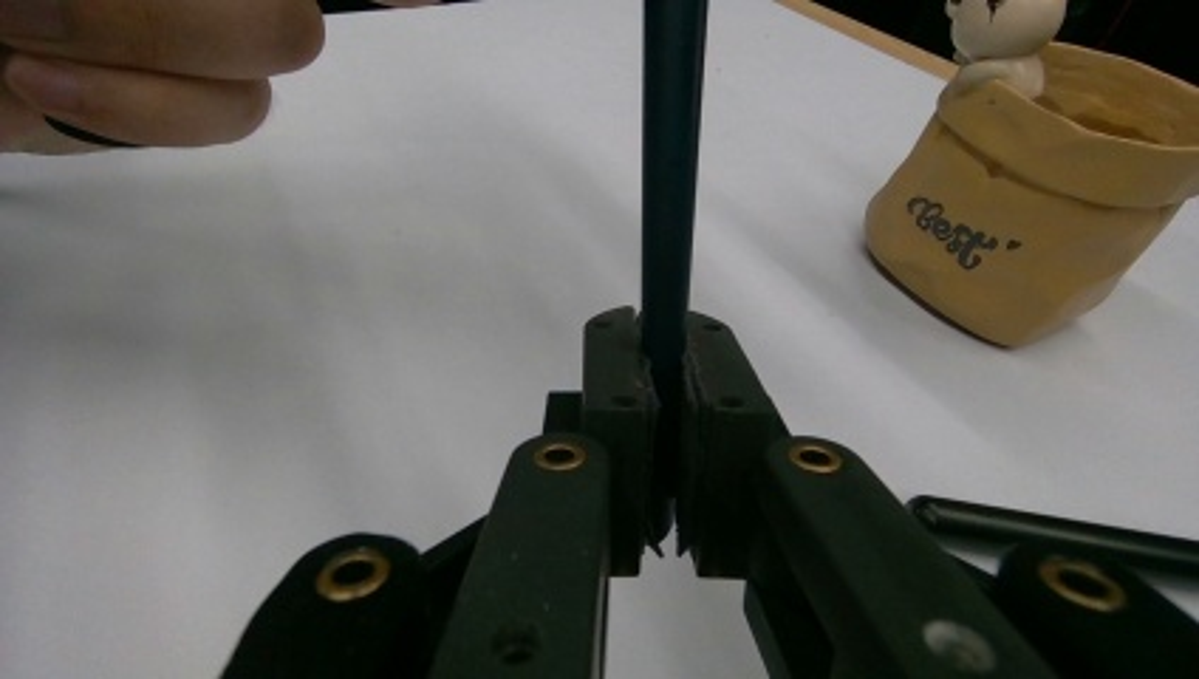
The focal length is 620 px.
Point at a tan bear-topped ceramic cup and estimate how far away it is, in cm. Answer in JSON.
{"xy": [1033, 213], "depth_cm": 18.3}
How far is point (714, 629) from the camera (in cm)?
14.0
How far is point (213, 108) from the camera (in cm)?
13.1
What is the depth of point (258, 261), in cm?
21.7
